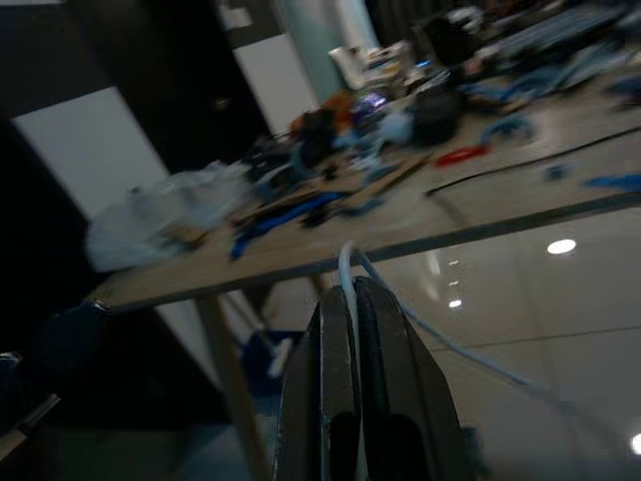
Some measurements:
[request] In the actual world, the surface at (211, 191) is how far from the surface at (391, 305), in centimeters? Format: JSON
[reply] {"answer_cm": 76.7}
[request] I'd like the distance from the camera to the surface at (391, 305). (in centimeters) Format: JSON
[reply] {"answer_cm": 9.2}
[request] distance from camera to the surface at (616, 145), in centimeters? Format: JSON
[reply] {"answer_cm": 43.6}
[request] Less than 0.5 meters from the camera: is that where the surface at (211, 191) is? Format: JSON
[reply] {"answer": false}
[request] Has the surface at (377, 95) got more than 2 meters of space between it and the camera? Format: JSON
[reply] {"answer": false}
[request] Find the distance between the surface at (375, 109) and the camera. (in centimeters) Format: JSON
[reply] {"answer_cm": 81.7}
